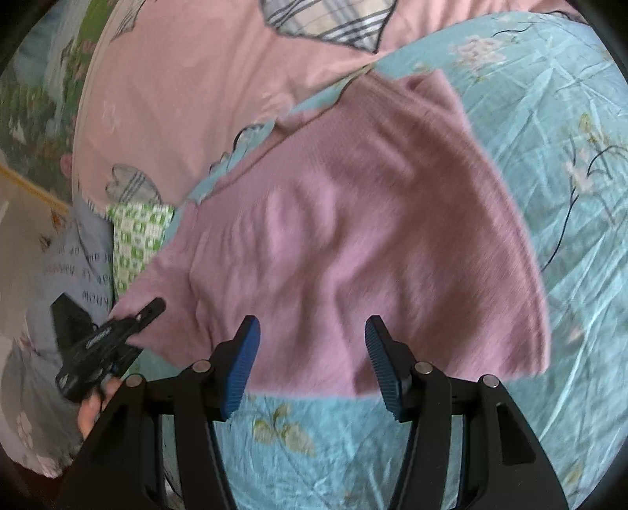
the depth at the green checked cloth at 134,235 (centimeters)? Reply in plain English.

The distance between the lens and the green checked cloth at 134,235 is 48.5 centimetres.

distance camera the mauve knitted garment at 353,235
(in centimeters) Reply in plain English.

In camera coordinates, the mauve knitted garment at 353,235 has a depth of 18.1 centimetres.

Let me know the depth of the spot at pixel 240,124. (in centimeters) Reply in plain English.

The camera sees the spot at pixel 240,124 at a depth of 33.1 centimetres.

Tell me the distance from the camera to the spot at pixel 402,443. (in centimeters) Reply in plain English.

From where the picture was taken, the spot at pixel 402,443 is about 12.0 centimetres away.

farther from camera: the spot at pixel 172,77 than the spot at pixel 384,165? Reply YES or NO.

YES.

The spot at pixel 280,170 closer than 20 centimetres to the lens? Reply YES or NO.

NO.

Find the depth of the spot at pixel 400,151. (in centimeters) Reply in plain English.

The camera is separated from the spot at pixel 400,151 by 17.0 centimetres.

